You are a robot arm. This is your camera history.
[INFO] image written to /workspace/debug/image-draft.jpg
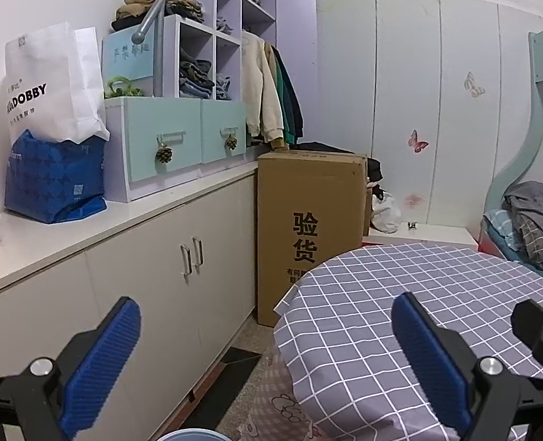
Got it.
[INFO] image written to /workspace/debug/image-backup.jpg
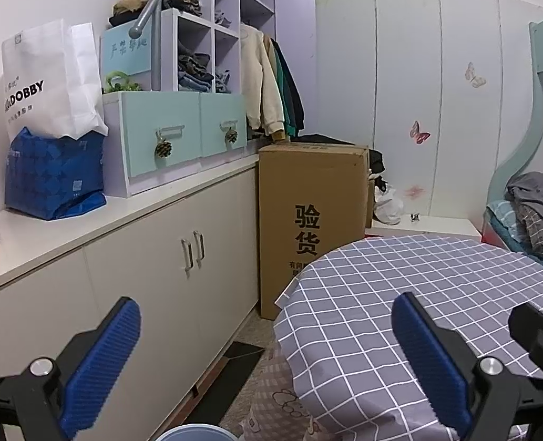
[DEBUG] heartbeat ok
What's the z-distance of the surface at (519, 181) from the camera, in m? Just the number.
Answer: 1.5
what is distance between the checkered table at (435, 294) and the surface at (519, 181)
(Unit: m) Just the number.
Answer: 1.6
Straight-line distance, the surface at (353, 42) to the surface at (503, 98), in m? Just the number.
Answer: 1.0
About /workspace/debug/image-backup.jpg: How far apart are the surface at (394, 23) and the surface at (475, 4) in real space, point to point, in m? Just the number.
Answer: 0.6
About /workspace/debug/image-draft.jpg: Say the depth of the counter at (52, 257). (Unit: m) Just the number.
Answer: 0.5
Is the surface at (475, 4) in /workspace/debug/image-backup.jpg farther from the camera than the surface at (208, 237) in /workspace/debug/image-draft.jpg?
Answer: yes
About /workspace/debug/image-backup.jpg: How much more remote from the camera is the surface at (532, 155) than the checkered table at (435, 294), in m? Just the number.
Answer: 1.0
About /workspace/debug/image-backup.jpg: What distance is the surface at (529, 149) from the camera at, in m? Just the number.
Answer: 1.5
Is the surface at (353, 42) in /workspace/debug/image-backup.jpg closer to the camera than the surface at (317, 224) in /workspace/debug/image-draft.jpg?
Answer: no
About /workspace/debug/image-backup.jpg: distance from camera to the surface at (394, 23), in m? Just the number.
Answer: 1.6
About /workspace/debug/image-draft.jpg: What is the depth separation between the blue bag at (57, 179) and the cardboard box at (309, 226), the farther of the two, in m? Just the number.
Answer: 0.7
